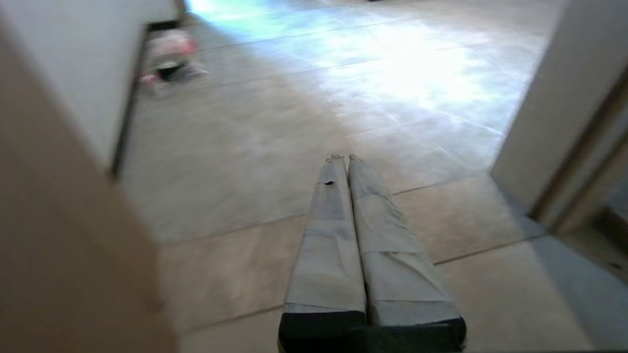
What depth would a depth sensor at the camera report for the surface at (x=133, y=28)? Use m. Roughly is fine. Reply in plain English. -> The scene depth at the surface at (x=133, y=28) is 1.68 meters.
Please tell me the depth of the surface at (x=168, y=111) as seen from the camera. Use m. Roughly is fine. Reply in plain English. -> The distance between the camera and the surface at (x=168, y=111) comes out to 1.37 meters.
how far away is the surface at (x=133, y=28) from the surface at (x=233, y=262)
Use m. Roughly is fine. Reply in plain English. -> The 3D distance between the surface at (x=233, y=262) and the surface at (x=133, y=28) comes to 1.45 meters.
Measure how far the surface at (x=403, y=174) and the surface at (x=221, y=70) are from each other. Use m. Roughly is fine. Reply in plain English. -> Taking depth into account, the surface at (x=403, y=174) and the surface at (x=221, y=70) are 1.04 meters apart.
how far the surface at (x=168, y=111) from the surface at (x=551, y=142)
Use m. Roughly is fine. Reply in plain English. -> distance from the surface at (x=168, y=111) to the surface at (x=551, y=142) is roughly 1.31 meters
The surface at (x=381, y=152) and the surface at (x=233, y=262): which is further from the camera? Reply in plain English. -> Of the surface at (x=381, y=152) and the surface at (x=233, y=262), the more distant from the viewpoint is the surface at (x=381, y=152).
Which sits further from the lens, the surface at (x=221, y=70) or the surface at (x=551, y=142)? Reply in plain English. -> Between the surface at (x=551, y=142) and the surface at (x=221, y=70), the greater distance from the camera belongs to the surface at (x=221, y=70).
